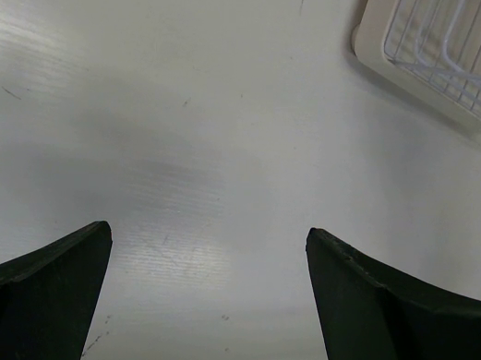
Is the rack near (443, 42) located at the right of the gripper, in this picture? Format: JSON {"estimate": true}
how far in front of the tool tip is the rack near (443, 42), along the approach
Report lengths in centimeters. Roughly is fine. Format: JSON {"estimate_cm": 24}
